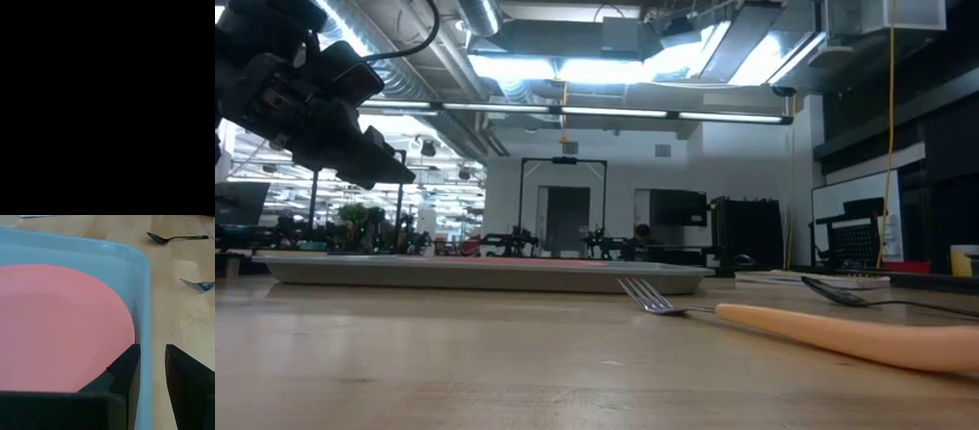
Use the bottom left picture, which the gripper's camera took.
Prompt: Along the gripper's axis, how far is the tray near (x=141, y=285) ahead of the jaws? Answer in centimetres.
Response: It's 18.8 cm.

